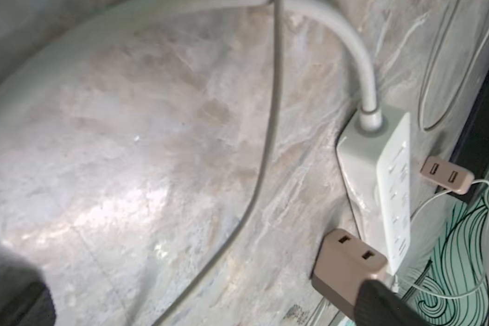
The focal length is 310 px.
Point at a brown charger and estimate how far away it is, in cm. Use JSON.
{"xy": [352, 264], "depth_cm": 21.9}
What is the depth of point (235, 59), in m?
0.116
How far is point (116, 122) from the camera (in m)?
0.095
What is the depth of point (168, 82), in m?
0.101
